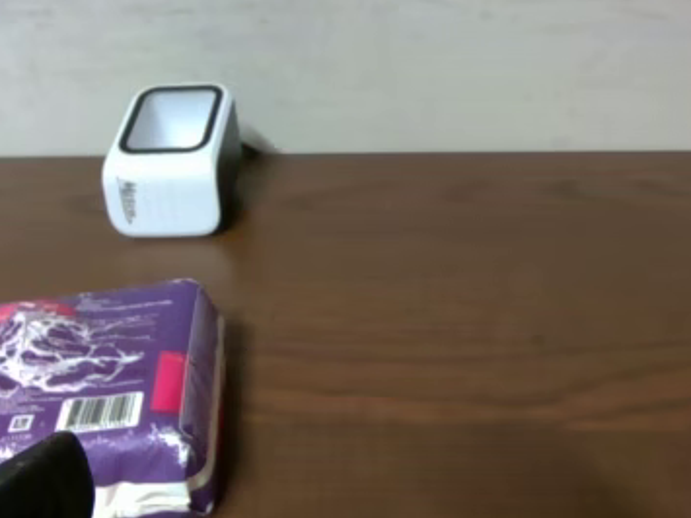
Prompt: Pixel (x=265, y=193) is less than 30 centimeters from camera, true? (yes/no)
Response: no

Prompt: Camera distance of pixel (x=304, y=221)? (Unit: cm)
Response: 51.6 centimeters

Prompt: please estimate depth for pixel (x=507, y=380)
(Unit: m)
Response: 0.341 meters

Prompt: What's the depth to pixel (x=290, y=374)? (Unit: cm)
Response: 36.3 centimeters

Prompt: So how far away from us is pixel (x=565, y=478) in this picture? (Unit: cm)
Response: 28.5 centimeters

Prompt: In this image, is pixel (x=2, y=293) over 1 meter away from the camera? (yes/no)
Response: no

